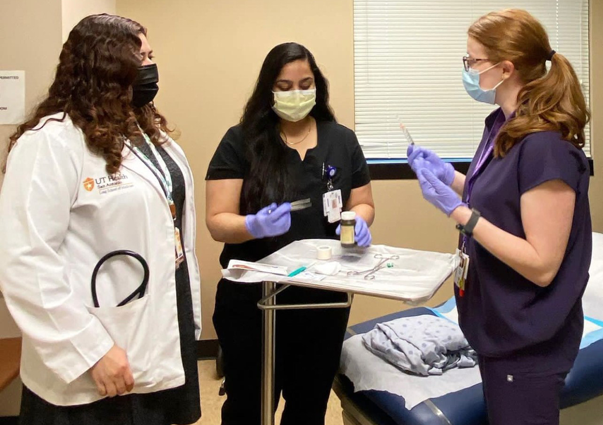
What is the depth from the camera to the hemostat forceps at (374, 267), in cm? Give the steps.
Opposite edges: (347, 270), (395, 266)
Actual span parallel to the image plane ≈ 13.0 cm
Span in the image = √((395 - 347)² + (270 - 266)²) = 48 px
Focal length ≈ 530 px
Distance from the camera = focal length · actual span / span in the image = 530 · 13.0 / 48 = 143.5 cm
